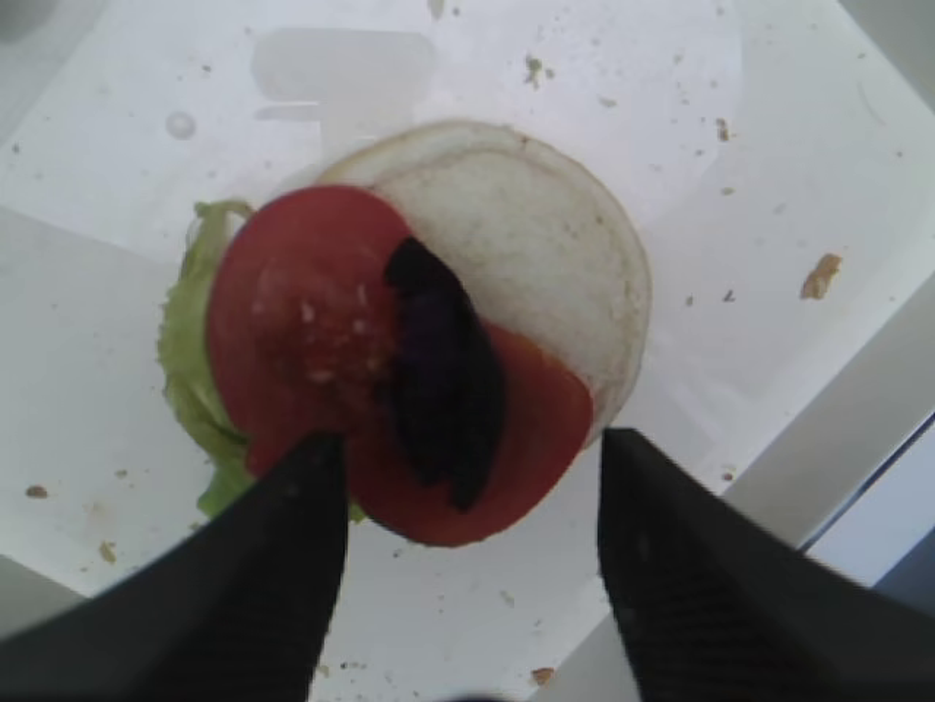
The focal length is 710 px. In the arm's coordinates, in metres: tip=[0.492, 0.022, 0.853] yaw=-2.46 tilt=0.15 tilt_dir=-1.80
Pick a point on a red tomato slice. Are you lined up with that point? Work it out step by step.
Red tomato slice: at (301, 335)
Going straight down, the gripper lands at: (461, 431)
Gap right in the picture ≈ -0.031 m
Gap up in the picture ≈ 0.017 m
Picture right, in the arm's axes = (cos(yaw), sin(yaw)) = (cos(-2.46), sin(-2.46)) = (-0.777, -0.630)
Picture up, in the arm's axes = (-sin(yaw), cos(yaw)) = (0.630, -0.777)
Move = gap right · picture right + gap up · picture up = -0.031 · (-0.777, -0.630) + 0.017 · (0.630, -0.777) = (0.035, 0.006) m
Target = tip + move = (0.492, 0.022) + (0.035, 0.006) = (0.527, 0.028) m
Length of the move = √(0.035² + 0.006²) = 0.036 m
Lined up (within 0.02 m)? 0.036 ≥ 0.02, so no
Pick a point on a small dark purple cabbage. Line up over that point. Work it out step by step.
Small dark purple cabbage: at (446, 378)
Going straight down, the gripper lands at: (461, 431)
Gap right in the picture ≈ -0.003 m
Gap up in the picture ≈ 0.011 m
Picture right, in the arm's axes = (cos(yaw), sin(yaw)) = (cos(-2.46), sin(-2.46)) = (-0.777, -0.630)
Picture up, in the arm's axes = (-sin(yaw), cos(yaw)) = (0.630, -0.777)
Move = gap right · picture right + gap up · picture up = -0.003 · (-0.777, -0.630) + 0.011 · (0.630, -0.777) = (0.009, -0.007) m
Target = tip + move = (0.492, 0.022) + (0.009, -0.007) = (0.501, 0.015) m
Length of the move = √(0.009² + (-0.007)²) = 0.011 m
Lined up before moving (within 0.02 m)? 0.011 < 0.02, so yes
